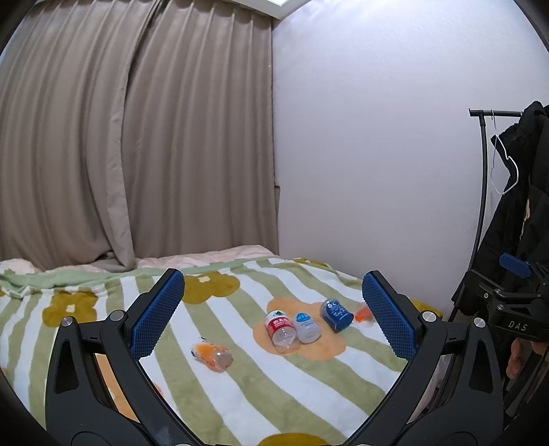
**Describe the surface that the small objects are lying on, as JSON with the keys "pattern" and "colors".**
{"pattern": "stripes with flowers", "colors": ["green", "white", "yellow", "orange"]}

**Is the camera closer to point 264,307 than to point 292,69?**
yes

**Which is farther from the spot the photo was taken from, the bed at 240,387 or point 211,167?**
point 211,167

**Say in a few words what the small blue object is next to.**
a small pale blue and pink object

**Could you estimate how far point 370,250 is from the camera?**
78.9 cm

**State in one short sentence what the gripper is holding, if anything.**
The gripper isn't holding anything.

